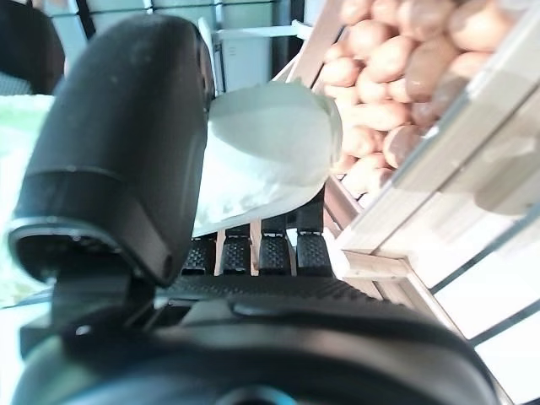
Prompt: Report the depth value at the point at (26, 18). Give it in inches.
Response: 7.0 inches.

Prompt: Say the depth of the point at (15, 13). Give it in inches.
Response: 6.9 inches.

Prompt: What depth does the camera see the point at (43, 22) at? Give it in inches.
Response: 7.2 inches.

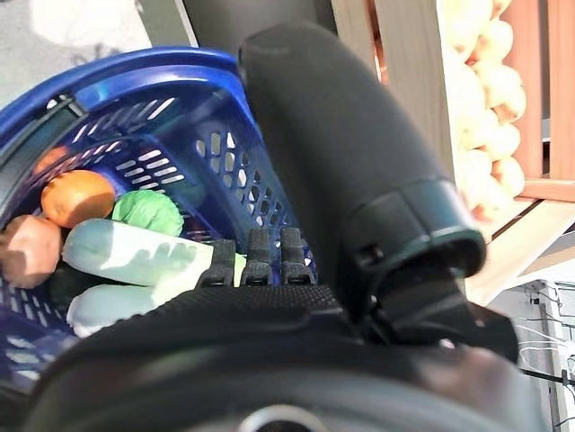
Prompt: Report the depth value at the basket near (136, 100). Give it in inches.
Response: 8.3 inches.

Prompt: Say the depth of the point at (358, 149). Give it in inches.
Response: 2.4 inches.

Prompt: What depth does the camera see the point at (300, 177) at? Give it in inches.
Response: 2.7 inches.

